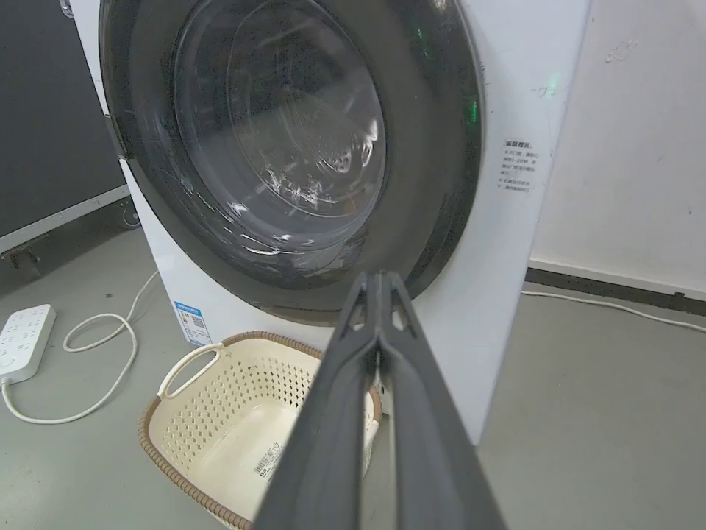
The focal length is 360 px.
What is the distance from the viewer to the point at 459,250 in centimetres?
38.9

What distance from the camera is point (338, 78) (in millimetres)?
378

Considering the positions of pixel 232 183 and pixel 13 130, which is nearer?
pixel 232 183

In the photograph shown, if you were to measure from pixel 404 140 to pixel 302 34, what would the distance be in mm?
162

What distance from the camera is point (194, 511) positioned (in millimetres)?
522

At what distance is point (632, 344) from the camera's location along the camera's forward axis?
2.413ft

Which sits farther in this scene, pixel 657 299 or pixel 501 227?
pixel 657 299

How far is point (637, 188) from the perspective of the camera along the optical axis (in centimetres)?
71.8

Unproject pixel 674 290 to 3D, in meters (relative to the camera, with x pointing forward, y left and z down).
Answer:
(0.770, -0.734, 0.058)

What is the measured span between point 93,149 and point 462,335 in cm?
120.2

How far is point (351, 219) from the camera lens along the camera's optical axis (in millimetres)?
455

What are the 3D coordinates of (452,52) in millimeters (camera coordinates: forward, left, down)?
(267, -76, -161)

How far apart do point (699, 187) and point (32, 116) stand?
156.0 cm

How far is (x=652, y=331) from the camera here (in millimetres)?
759

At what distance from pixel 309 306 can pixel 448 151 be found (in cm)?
26.9

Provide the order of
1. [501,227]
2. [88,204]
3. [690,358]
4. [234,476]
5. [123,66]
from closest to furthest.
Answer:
1. [501,227]
2. [123,66]
3. [234,476]
4. [690,358]
5. [88,204]

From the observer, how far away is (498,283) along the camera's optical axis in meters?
0.388

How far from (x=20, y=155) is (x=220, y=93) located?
2.696 feet

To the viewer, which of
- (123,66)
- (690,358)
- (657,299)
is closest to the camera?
(123,66)

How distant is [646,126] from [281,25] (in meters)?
0.707

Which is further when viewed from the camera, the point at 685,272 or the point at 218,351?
the point at 685,272

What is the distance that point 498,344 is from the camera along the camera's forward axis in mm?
430

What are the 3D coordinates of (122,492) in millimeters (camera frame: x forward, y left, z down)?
(550, 352, 346)
